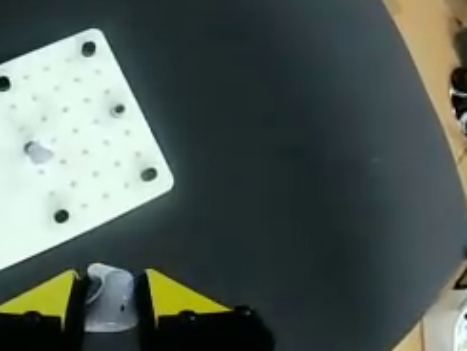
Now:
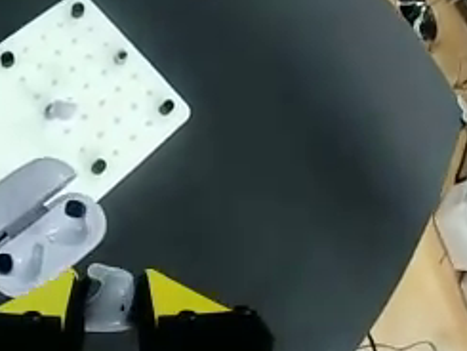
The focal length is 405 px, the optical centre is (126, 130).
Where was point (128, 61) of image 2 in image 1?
[124, 116]
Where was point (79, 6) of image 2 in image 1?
[90, 45]
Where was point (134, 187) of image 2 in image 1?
[96, 242]
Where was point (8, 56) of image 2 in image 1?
[4, 80]
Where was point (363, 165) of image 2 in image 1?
[344, 277]
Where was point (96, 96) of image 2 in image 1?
[81, 143]
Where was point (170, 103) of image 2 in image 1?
[153, 171]
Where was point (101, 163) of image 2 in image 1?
[64, 213]
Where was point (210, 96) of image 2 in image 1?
[202, 169]
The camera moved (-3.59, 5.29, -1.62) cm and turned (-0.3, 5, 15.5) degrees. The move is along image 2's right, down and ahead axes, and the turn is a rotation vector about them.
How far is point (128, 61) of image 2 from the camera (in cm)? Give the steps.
Match in image 1: (124, 116)
Lens distortion: small
With the camera's turn undone = (124, 116) rotated by (0.3, -5, -15.5) degrees = (85, 120)
Disparity in y = 120 - 61 = 59 px
Pixels from centre = 120 - 130 = -10 px
Depth = (focal length · move down - pixels from centre · move ahead) / disparity = (405 · 5.29 - (-10) · (-1.62)) / 59 = (2142.45 - 16.2) / 59 = 2126.25 / 59 = 36.0 cm
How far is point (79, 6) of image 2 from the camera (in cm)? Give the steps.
Match in image 1: (90, 45)
Lens distortion: too large to triangulate
Depth ≈ 35.4 cm
